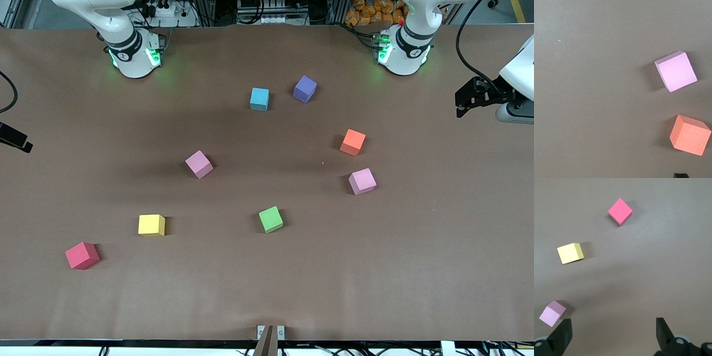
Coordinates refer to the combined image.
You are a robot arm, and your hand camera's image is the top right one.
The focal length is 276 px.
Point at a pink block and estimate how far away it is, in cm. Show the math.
Position in the image: (675, 71)
Edge pixels: (660, 77), (690, 64)
Span in pixels = sqrt((690 - 660)^2 + (77 - 64)^2) = 33 px
Physical span ≈ 6.4 cm
Depth = focal length * physical span / span in pixels = 276 * 6.4 / 33 = 53.5 cm
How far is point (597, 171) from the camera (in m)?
0.660
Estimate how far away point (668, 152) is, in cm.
64.4
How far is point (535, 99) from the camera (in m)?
0.633
